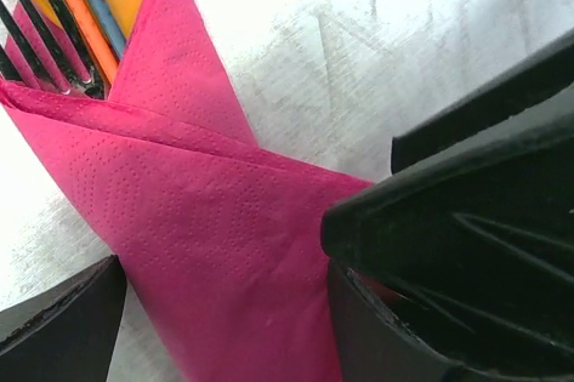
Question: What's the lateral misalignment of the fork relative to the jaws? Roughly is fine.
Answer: Left: 4 centimetres

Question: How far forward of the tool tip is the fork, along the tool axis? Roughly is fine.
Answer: 3 centimetres

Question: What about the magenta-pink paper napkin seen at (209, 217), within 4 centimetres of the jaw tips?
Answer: Yep

